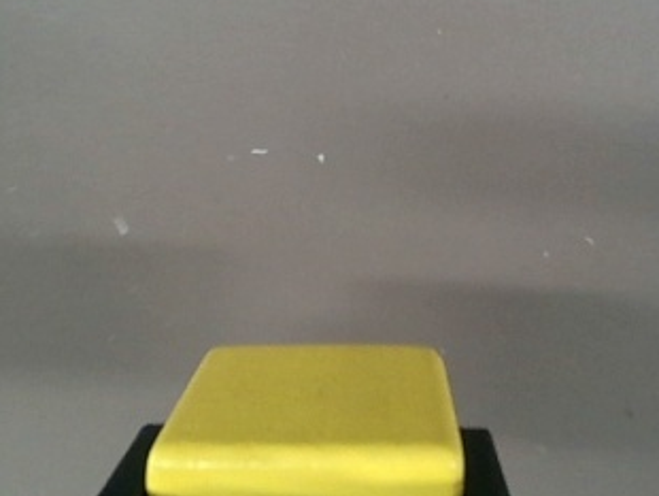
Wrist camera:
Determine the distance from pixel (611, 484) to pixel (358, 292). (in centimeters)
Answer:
approximately 12.3 centimeters
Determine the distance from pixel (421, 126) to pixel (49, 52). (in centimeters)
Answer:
approximately 12.4 centimeters
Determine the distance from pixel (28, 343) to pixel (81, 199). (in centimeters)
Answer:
approximately 5.9 centimeters
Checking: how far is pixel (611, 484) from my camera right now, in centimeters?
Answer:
approximately 31.3 centimeters
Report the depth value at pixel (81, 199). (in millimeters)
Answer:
approximately 284 millimeters
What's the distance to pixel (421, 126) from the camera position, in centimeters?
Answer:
approximately 27.0 centimeters
